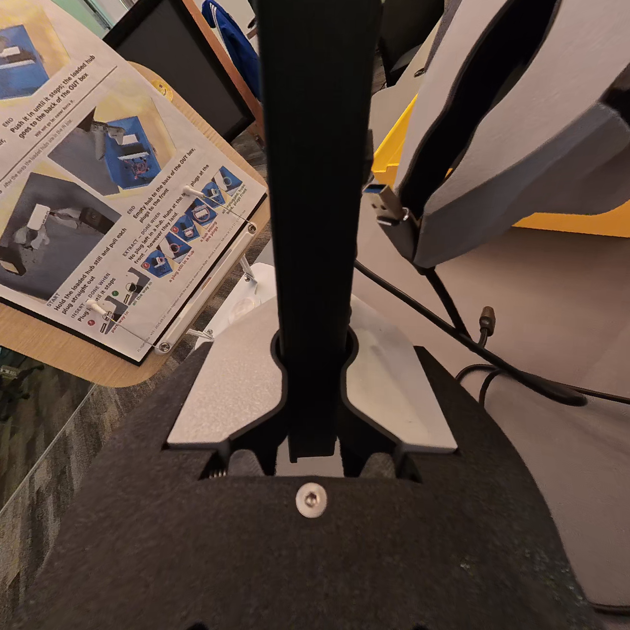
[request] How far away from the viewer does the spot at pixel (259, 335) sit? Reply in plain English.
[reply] From the viewpoint of this photo, the spot at pixel (259, 335) is 3.8 inches away.
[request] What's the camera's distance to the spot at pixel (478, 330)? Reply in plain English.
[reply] The z-distance from the camera to the spot at pixel (478, 330) is 11.3 inches.
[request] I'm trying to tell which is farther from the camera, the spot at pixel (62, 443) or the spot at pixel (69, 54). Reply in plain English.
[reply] Out of the spot at pixel (62, 443) and the spot at pixel (69, 54), the one further from the camera is the spot at pixel (62, 443).
